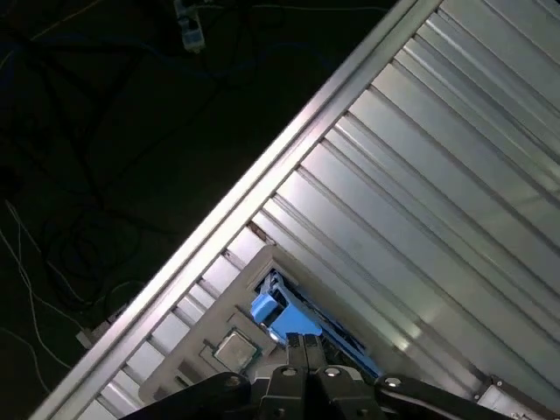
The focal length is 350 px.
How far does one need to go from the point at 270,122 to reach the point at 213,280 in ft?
3.107

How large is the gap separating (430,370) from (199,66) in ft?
3.885

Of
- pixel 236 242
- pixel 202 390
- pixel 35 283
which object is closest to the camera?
pixel 202 390

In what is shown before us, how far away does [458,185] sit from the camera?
0.377 m

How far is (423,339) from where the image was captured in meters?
0.368

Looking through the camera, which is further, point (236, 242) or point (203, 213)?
point (203, 213)

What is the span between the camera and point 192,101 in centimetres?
121.4

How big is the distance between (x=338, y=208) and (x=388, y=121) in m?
0.112

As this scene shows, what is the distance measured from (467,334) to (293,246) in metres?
0.211

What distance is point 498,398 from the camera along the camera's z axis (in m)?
0.352

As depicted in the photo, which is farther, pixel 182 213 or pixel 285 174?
pixel 182 213

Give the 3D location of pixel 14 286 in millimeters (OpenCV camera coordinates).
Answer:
(-920, 249, 1184)

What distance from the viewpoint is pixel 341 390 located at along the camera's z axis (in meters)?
0.099

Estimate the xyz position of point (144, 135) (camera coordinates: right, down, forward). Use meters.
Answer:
(-0.472, -0.277, 1.201)

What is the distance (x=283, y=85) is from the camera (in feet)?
4.042

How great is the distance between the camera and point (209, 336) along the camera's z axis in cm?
35.1

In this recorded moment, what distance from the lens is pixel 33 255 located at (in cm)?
118.5

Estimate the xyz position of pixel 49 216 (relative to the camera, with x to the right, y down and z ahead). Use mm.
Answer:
(-800, 7, 1187)

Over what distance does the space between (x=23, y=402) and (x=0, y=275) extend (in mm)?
440

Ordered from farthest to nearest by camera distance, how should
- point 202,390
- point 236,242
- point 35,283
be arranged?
point 35,283 > point 236,242 > point 202,390

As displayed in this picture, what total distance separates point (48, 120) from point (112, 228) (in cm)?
44.0

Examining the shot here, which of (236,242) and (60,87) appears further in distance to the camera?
(60,87)

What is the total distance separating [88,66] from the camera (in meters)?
1.194
